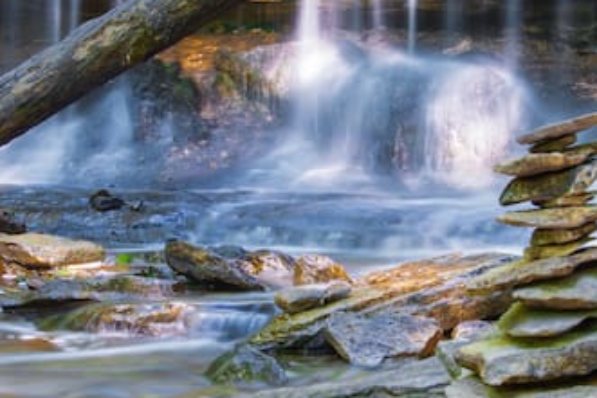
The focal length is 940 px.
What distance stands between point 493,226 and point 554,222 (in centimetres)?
602

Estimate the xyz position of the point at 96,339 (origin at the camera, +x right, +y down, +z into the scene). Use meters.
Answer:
(-1.05, 0.73, 4.95)

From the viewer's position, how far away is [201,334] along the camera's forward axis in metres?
5.03

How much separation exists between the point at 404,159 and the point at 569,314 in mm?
9352

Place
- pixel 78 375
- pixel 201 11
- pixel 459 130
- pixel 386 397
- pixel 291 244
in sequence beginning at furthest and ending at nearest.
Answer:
pixel 459 130 > pixel 291 244 > pixel 201 11 > pixel 78 375 > pixel 386 397

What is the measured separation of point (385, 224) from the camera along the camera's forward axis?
8.43 metres

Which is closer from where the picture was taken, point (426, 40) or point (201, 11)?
point (201, 11)

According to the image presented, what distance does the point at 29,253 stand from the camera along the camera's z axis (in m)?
7.16

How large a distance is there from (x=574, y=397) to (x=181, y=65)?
1156 cm

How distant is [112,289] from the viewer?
6.05m

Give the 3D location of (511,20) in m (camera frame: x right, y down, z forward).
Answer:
(2.97, -2.49, 13.09)

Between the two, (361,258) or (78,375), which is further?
(361,258)

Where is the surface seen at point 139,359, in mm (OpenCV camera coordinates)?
(-752, 764, 4519)

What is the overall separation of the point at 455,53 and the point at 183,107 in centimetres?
375

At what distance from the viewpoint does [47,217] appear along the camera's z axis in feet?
29.0

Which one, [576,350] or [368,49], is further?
[368,49]

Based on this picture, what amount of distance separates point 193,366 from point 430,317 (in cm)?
113

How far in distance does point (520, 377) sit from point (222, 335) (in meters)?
3.11

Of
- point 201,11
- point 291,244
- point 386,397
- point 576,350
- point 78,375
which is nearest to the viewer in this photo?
point 576,350

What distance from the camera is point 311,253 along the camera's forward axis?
791cm

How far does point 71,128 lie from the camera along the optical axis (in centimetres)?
1267

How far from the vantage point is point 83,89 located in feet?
23.0

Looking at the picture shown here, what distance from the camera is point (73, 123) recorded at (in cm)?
1275
